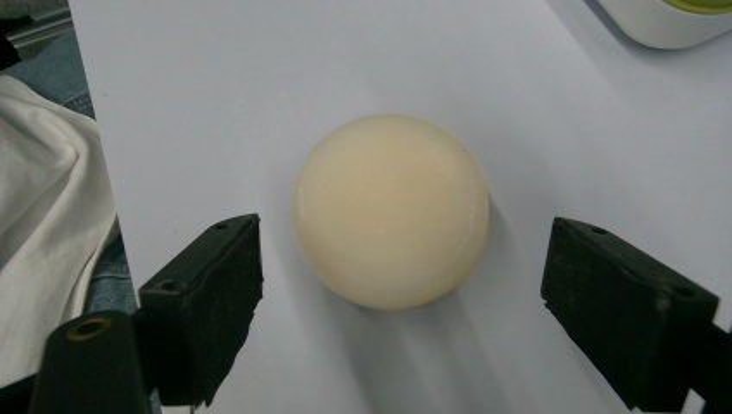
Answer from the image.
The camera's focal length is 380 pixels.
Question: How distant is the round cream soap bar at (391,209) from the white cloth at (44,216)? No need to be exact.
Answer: about 25 centimeters

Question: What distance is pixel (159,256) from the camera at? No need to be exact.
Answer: about 15 centimeters

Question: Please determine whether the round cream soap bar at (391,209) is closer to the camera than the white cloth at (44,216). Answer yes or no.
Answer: yes

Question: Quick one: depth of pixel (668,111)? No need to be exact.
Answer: about 16 centimeters

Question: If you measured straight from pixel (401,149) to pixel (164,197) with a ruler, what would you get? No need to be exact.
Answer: about 11 centimeters

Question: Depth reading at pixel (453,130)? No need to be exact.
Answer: about 16 centimeters

